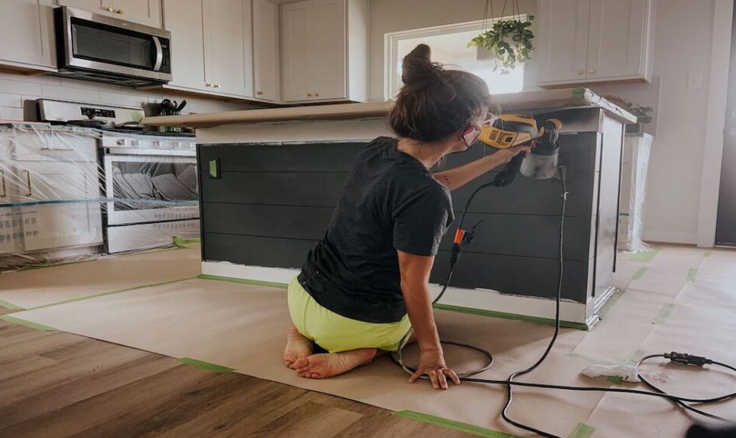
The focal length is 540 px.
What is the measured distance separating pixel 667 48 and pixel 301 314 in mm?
3896

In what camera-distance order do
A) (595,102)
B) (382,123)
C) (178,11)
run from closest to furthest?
(595,102) → (382,123) → (178,11)

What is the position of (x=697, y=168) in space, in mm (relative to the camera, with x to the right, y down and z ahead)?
(2495, -382, 4137)

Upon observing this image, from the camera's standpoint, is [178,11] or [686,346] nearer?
[686,346]

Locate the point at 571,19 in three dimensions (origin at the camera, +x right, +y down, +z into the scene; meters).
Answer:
(1.55, -1.51, 4.13)

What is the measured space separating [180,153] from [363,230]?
290 cm

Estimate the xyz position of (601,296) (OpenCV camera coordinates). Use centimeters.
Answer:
(95, 32, 223)

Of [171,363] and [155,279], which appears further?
[155,279]

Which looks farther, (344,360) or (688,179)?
(688,179)

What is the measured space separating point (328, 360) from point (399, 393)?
22cm

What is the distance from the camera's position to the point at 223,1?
4.75 meters

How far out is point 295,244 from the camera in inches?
101

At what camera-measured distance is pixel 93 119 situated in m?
3.66

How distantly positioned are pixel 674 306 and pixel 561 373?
1.05 m

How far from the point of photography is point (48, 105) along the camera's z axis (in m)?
3.62

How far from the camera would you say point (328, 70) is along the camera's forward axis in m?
5.15

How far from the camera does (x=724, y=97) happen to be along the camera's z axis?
401 cm

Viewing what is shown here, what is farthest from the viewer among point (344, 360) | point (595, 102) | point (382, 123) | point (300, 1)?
point (300, 1)

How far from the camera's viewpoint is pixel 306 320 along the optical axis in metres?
1.55

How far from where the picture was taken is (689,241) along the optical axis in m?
4.17

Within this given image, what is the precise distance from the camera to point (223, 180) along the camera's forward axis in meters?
2.73

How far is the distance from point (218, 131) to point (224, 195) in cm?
33

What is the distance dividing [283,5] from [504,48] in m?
2.48
